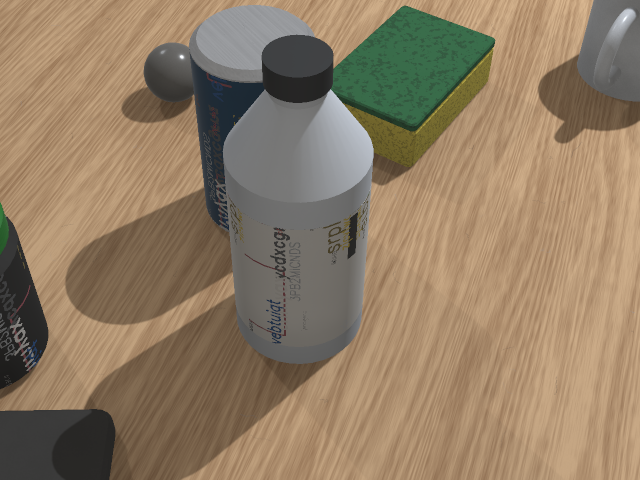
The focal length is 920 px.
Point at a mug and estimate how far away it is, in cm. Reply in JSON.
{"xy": [626, 56], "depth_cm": 61.5}
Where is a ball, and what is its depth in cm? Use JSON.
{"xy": [169, 72], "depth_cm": 60.1}
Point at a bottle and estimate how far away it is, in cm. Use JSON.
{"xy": [298, 208], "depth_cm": 39.8}
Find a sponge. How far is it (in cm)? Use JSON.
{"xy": [412, 80], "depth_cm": 59.1}
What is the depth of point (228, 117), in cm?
47.5
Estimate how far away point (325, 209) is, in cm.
40.2
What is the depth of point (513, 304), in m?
0.51
